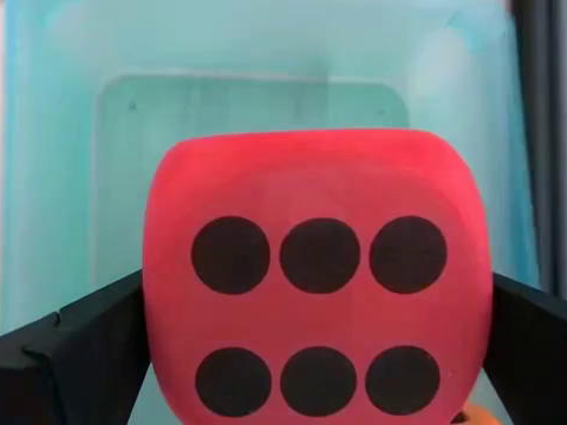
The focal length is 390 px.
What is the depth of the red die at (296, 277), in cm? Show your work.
Actual size ≈ 7.5 cm
Edges: (144, 277), (490, 277)
Size in pixels = 490 − 144 = 346 px
Distance from the camera = focal length × actual size / size in pixels = 390 × 7.5 / 346 = 8.5 cm
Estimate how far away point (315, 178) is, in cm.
7.8
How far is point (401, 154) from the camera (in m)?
0.08
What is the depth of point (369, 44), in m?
0.22
